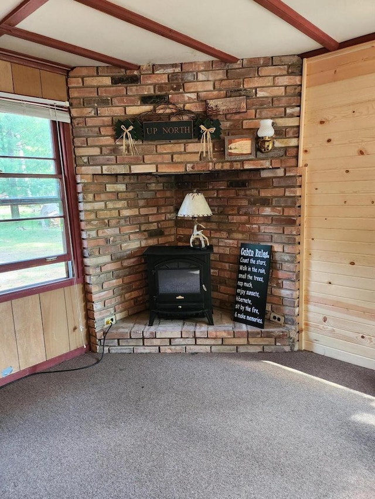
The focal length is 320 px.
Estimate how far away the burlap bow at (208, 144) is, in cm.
262.1
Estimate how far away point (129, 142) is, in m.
2.658
